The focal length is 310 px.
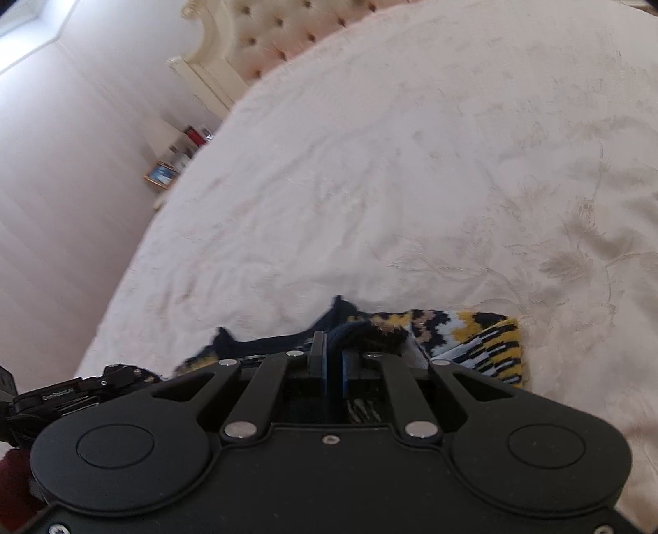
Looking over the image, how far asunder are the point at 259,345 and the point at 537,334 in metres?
0.256

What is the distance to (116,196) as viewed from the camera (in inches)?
52.61

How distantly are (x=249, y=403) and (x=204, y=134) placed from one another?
5.918 ft

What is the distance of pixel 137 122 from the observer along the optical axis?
147.4cm

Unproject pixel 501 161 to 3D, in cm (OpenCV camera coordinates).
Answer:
(17.2, -11.4, 26.4)

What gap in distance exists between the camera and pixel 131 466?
0.128 ft

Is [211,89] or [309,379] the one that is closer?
[309,379]

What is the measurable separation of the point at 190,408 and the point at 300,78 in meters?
1.038

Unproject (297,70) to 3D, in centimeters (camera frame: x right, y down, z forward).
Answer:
(-12.7, -71.6, 90.9)

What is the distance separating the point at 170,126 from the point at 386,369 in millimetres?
1784

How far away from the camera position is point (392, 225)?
303 mm

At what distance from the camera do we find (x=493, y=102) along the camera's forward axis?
12.49 inches

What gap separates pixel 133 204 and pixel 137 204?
25mm

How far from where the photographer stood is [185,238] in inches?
24.60

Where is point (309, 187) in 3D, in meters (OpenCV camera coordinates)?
(-0.035, -0.126, 0.438)

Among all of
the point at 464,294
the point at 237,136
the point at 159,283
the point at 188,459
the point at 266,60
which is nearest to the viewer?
the point at 188,459

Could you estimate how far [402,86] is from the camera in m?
0.472

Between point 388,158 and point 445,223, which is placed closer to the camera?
point 445,223

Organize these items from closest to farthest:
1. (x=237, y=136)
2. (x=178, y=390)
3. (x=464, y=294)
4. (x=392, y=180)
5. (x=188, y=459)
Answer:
1. (x=188, y=459)
2. (x=178, y=390)
3. (x=464, y=294)
4. (x=392, y=180)
5. (x=237, y=136)

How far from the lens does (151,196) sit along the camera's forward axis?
60.40 inches

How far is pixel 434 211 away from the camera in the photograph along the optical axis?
11.04 inches

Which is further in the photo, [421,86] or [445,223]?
[421,86]

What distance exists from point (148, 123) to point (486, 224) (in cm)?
178.1
